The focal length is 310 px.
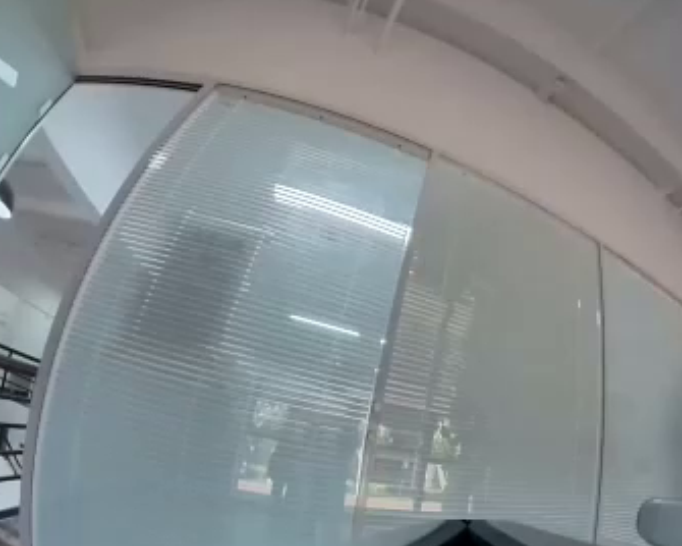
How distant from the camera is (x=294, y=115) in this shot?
1.59 m

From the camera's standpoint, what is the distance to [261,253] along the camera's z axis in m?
1.23

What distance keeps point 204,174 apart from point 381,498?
143.2cm

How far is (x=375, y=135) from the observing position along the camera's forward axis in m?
1.59

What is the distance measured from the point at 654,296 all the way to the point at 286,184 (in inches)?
93.20

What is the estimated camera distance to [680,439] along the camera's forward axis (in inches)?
36.92

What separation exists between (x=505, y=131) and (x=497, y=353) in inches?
59.19

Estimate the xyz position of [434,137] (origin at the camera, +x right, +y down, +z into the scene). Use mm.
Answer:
(456, -755, 1649)

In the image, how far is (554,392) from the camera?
1.05 metres

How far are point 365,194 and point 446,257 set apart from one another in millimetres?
447

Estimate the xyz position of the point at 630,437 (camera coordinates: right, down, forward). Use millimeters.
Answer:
(1466, 795, 952)

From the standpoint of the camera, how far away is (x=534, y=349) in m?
1.14

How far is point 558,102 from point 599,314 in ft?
6.34

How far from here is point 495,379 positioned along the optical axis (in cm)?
106.6

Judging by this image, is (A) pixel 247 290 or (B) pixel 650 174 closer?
(A) pixel 247 290

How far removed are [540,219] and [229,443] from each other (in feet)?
5.87

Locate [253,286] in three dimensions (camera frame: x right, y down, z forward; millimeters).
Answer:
(-311, 40, 1168)

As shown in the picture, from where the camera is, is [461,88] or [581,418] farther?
[461,88]

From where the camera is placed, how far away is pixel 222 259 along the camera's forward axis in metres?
1.21

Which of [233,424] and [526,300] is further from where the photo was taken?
[526,300]

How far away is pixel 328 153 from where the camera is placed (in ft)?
4.89
